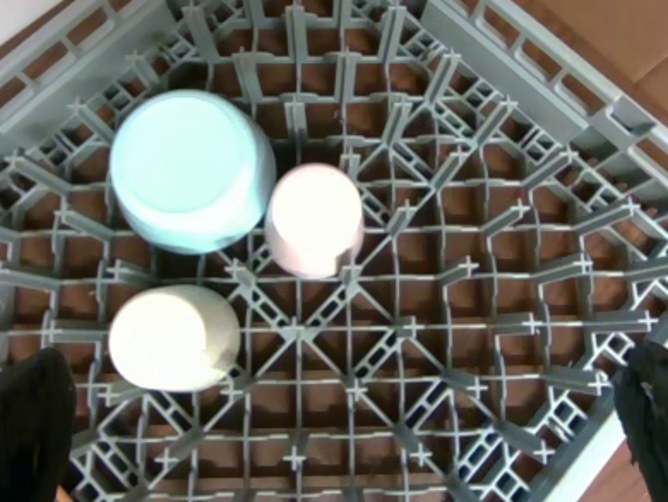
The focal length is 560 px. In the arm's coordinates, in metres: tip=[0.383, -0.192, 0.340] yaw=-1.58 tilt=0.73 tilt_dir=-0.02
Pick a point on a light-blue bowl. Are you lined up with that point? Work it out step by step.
Light-blue bowl: at (192, 170)
Going straight down, the gripper lands at: (332, 371)
Offset right in the picture: about -0.094 m
Offset up in the picture: about 0.126 m
Picture right, in the arm's axes = (cos(yaw), sin(yaw)) = (cos(-1.58), sin(-1.58)) = (-0.009, -1.000)
Picture up, in the arm's axes = (-sin(yaw), cos(yaw)) = (1.000, -0.009)
Move = offset right * picture right + offset up * picture up = -0.094 * (-0.009, -1.000) + 0.126 * (1.000, -0.009) = (0.127, 0.093) m
Target = tip + move = (0.383, -0.192) + (0.127, 0.093) = (0.510, -0.099) m
Distance to move = sqrt(0.127^2 + 0.093^2) = 0.157 m
Lined up (within 0.02 m)? 0.157 >= 0.02, so no
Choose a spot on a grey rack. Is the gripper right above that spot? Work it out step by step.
Grey rack: at (547, 143)
Going straight down, the gripper lands at: (332, 371)
Offset right in the picture: about 0.175 m
Offset up in the picture: about 0.183 m
Picture right, in the arm's axes = (cos(yaw), sin(yaw)) = (cos(-1.58), sin(-1.58)) = (-0.009, -1.000)
Picture up, in the arm's axes = (-sin(yaw), cos(yaw)) = (1.000, -0.009)
Move = offset right * picture right + offset up * picture up = 0.175 * (-0.009, -1.000) + 0.183 * (1.000, -0.009) = (0.181, -0.177) m
Target = tip + move = (0.383, -0.192) + (0.181, -0.177) = (0.564, -0.369) m
Distance to move = sqrt(0.181^2 + (-0.177)^2) = 0.253 m
Lined up (within 0.02 m)? 0.253 >= 0.02, so no
